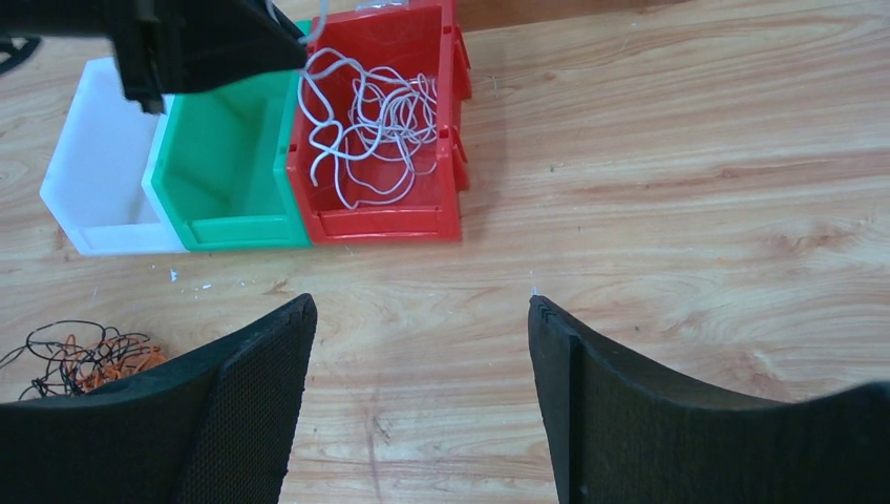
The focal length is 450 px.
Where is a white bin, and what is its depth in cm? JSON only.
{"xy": [112, 225], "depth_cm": 39.6}
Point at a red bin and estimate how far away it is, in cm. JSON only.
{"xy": [406, 37], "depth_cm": 36.8}
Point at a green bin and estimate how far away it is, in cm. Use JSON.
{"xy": [220, 186], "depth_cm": 41.5}
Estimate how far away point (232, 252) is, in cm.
41.1
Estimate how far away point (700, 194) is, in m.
0.322
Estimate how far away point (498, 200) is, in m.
0.361
